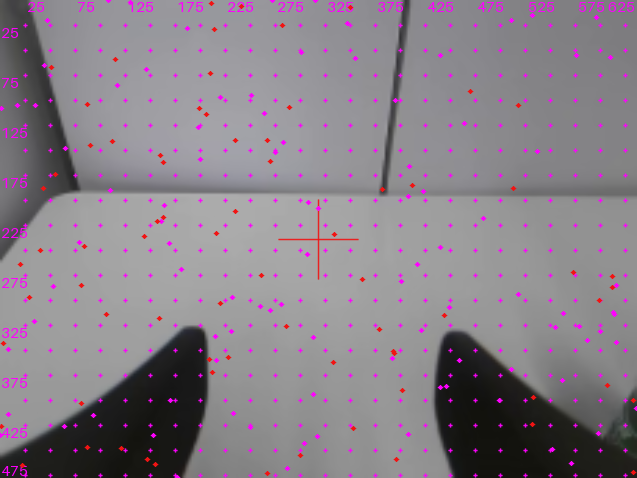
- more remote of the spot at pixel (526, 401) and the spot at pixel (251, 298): the spot at pixel (251, 298)
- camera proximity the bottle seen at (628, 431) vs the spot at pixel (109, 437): the spot at pixel (109, 437)
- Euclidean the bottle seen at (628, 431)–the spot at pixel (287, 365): 23.0cm
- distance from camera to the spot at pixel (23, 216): 57.0cm
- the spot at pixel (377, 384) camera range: 37.6cm
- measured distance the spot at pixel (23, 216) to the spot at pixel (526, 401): 61.4cm
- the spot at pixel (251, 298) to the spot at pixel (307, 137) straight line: 21.6cm
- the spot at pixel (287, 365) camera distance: 39.1cm
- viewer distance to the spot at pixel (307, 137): 57.8cm
